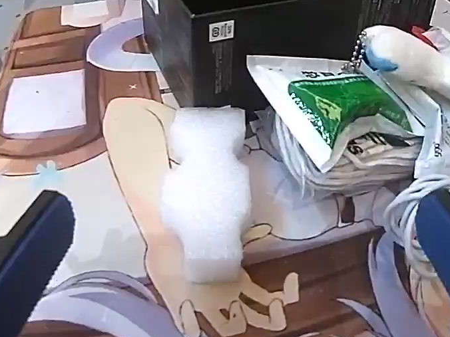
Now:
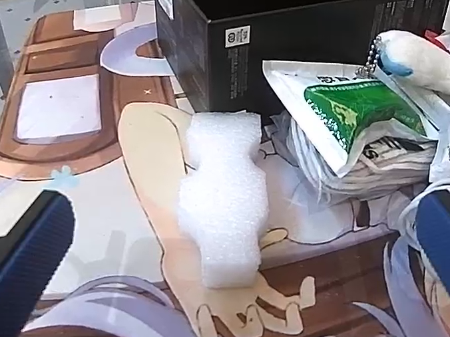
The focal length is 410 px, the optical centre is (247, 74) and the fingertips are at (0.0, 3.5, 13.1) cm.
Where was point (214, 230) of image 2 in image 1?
[198, 226]
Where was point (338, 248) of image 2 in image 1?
[322, 244]
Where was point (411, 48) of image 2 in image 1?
[396, 44]
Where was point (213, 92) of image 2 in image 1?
[197, 87]
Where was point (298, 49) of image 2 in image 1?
[283, 44]
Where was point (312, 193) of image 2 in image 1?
[296, 188]
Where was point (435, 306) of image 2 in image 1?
[421, 303]
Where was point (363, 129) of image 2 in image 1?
[348, 124]
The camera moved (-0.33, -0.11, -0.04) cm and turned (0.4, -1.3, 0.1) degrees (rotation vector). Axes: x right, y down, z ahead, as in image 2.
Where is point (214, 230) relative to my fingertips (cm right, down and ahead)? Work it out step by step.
In image 1: (198, 226)
Lens distortion: small
Without the rotation = (198, 226) rotated by (-0.4, 1.3, -0.1) degrees = (208, 229)
Shift in x = 208 - 214 = -6 px, too small to triangulate
Depth by eye: about 15.5 cm
Right of the camera: about -1.3 cm
Down from the camera: about 6.3 cm
Offset = (right, down, depth) - fingertips = (-1.3, 6.3, 15.5) - (0.0, 3.5, 13.1) = (-1.3, 2.8, 2.4) cm
If I closed now, would that point be between the fingertips? no
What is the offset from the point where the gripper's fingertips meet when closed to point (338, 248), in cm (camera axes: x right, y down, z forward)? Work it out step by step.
In image 1: (322, 244)
Lens distortion: too large to triangulate
Depth by eye: about 17.3 cm
Right of the camera: about 4.2 cm
Down from the camera: about 8.0 cm
Offset = (right, down, depth) - fingertips = (4.2, 8.0, 17.3) - (0.0, 3.5, 13.1) = (4.2, 4.5, 4.2) cm
If I closed now, would that point be between the fingertips? no
